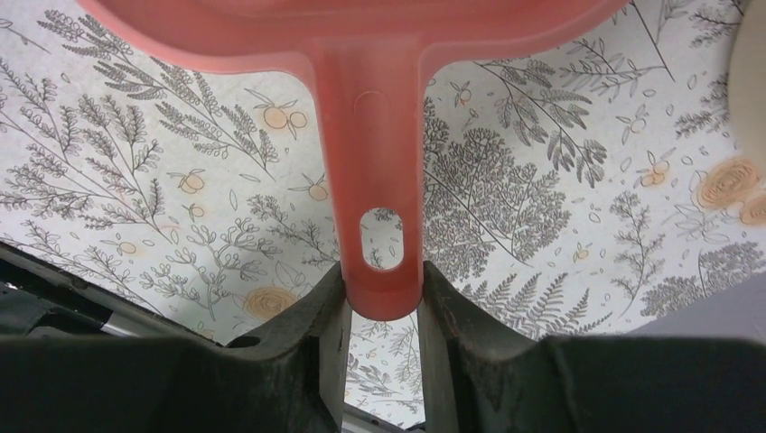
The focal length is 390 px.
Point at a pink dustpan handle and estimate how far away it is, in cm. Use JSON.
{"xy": [368, 95], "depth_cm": 9.1}
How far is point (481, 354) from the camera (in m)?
0.062
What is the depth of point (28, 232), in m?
0.222
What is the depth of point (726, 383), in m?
0.032
